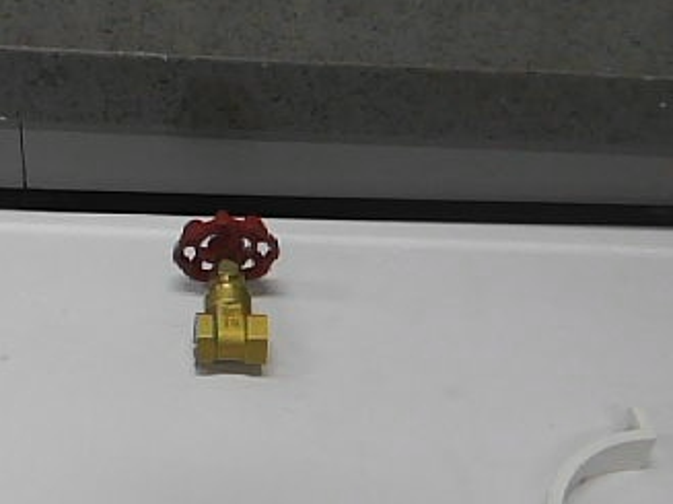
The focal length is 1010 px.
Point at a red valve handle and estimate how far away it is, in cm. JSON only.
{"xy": [239, 239], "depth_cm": 49.0}
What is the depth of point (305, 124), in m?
0.52
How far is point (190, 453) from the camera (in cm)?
44.3
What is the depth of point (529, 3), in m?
0.54
